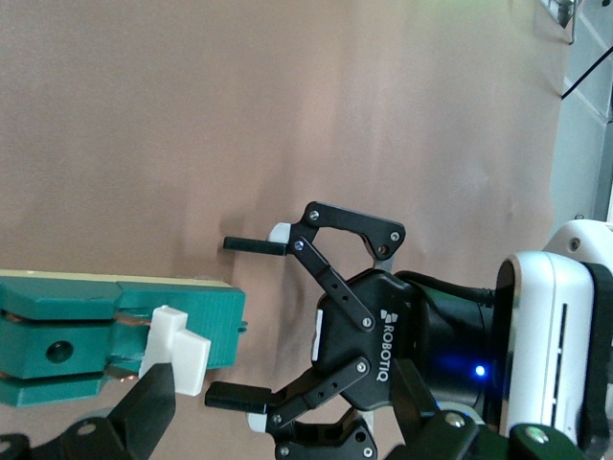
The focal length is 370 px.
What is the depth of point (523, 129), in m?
0.495
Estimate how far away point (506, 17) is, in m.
0.432
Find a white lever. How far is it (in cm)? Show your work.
Position in the image: (177, 350)
Edge pixels: (146, 343), (208, 358)
Span in the image = √((208 − 146)² + (358 − 343)²) = 64 px
Physical span ≈ 2.7 cm
Distance = focal length × physical span / span in the image = 370 × 2.7 / 64 = 15.6 cm
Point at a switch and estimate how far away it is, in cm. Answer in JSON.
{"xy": [106, 335], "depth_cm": 14.8}
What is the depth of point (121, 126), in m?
0.188
